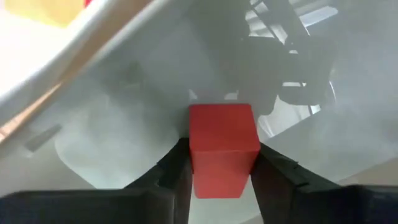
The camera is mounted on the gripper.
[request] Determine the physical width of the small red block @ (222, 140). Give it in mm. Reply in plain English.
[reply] About 29 mm across.
